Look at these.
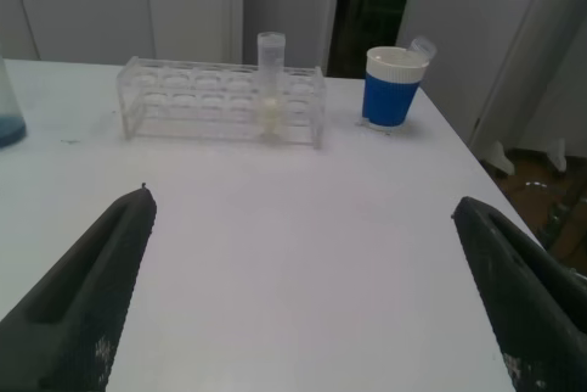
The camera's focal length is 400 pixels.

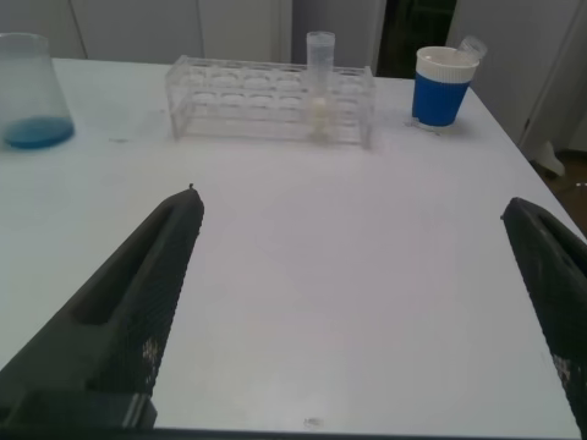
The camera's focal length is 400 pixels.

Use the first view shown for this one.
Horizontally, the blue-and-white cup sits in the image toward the right.
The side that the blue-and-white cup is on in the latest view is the right.
